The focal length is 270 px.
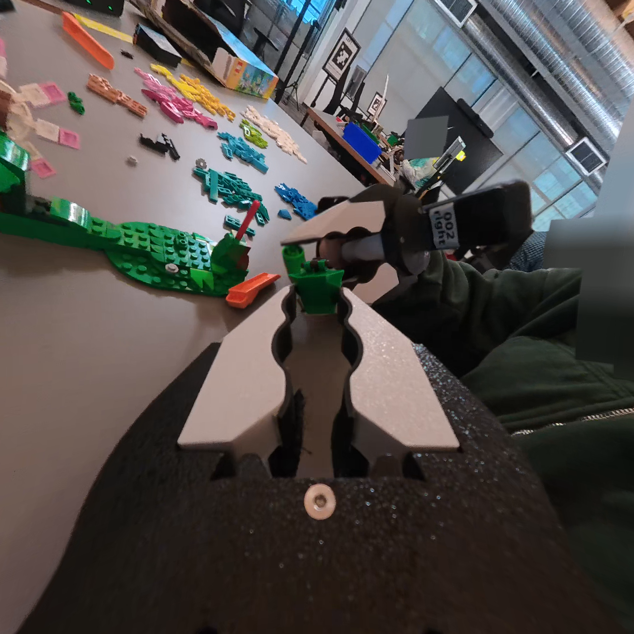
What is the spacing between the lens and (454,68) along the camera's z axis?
4.909 metres

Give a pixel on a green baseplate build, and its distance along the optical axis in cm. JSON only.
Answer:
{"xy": [154, 254], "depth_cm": 17.8}

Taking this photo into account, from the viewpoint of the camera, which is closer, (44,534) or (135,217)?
(44,534)

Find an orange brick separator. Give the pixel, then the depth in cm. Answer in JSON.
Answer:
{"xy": [252, 290], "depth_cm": 20.5}

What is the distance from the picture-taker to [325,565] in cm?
4.2

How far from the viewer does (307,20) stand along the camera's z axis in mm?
4643

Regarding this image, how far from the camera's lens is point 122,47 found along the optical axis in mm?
381

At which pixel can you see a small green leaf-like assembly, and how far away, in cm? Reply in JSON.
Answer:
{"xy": [317, 300], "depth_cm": 14.5}

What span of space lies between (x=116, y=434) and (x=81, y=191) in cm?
17.2

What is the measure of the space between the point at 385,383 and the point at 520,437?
21.0cm

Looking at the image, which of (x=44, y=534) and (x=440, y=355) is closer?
(x=44, y=534)

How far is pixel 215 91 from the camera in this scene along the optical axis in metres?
0.524

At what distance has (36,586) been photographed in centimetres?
8.4

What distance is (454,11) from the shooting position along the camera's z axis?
4.322 meters

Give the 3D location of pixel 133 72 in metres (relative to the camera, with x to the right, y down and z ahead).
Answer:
(-0.241, -0.321, 0.350)

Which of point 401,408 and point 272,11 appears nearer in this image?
point 401,408

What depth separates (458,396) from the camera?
75 millimetres

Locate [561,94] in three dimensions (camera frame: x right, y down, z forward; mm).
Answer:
(3589, -3259, 3904)

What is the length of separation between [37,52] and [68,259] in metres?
0.268

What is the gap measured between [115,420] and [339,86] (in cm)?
369.7
